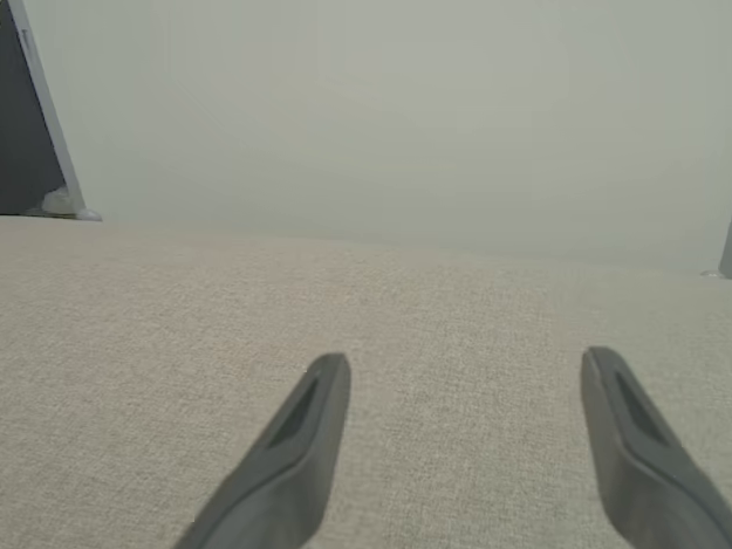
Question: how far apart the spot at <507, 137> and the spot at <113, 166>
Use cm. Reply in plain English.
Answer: Measured in 3D, the distance from the spot at <507, 137> to the spot at <113, 166> is 60.6 centimeters.

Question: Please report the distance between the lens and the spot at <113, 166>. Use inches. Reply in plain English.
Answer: The z-distance from the camera to the spot at <113, 166> is 37.7 inches.

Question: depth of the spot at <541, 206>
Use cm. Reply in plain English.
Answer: Seen from the camera, the spot at <541, 206> lies at a depth of 74.1 centimeters.

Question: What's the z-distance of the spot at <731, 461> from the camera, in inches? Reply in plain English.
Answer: The spot at <731, 461> appears at a camera distance of 9.4 inches.

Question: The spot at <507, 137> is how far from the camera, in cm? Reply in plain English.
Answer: Along the camera's viewing axis, the spot at <507, 137> is 71.9 centimeters out.

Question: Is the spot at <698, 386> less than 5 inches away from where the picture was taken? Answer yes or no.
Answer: No.

